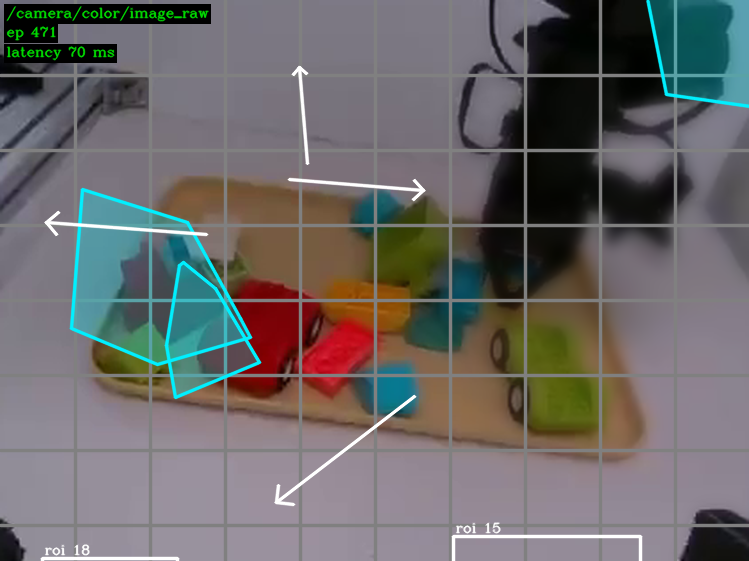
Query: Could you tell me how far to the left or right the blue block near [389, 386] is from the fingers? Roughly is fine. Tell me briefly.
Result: It's 0.02 m right.
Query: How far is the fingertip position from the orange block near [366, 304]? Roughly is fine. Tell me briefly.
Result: The orange block near [366, 304] is 0.42 m away.
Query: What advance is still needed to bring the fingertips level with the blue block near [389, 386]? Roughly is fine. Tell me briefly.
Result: About 0.31 m along the axis.
